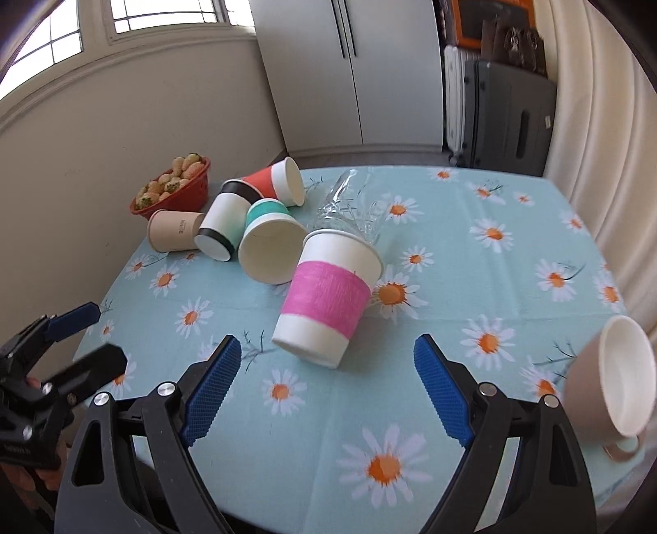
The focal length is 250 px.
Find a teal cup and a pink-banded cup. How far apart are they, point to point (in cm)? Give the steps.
Teal cup: pixel (269, 245), depth: about 23.9 cm
Pink-banded cup: pixel (329, 300), depth: about 17.4 cm
Offset in the image plane: about 7.3 cm
Depth offset = 23.9 - 17.4 = 6.5 cm
Straight-line distance = sqrt(offset in the image plane^2 + depth offset^2) = sqrt(7.3^2 + 6.5^2) = 9.8 cm
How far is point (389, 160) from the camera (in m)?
1.352
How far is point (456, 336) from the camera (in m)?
0.193
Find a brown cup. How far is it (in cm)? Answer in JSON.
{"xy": [175, 230], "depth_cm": 30.9}
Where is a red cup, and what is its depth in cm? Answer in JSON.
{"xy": [275, 183], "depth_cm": 32.0}
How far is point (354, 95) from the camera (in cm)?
119.3
